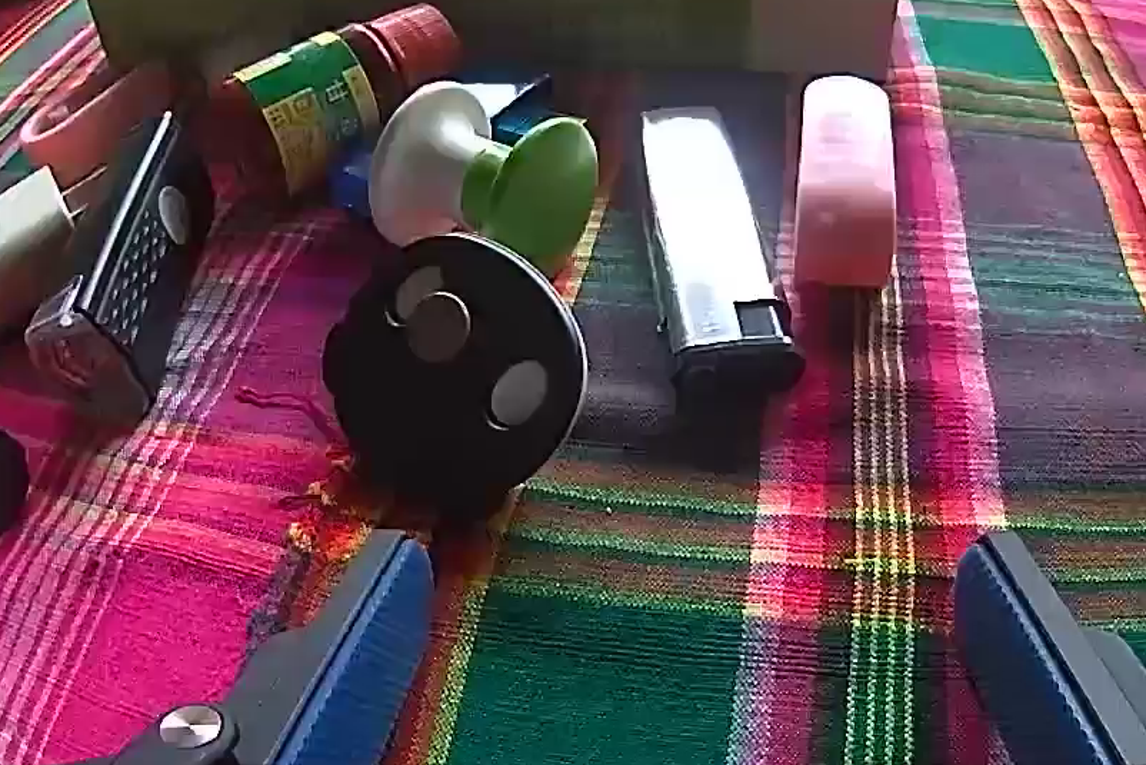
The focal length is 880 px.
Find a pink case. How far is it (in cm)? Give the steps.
Position in the image: (846, 176)
Opposite edges: (797, 181), (896, 186)
Size in the image = √((896 - 797)² + (186 - 181)²) = 99 px
Actual size ≈ 1.8 cm
Depth = focal length × actual size / size in the image = 880 × 1.8 / 99 = 16.0 cm
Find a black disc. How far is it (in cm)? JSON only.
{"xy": [457, 356], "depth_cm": 13.0}
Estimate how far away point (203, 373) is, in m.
0.150
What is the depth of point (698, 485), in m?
0.134
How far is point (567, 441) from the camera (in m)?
0.140
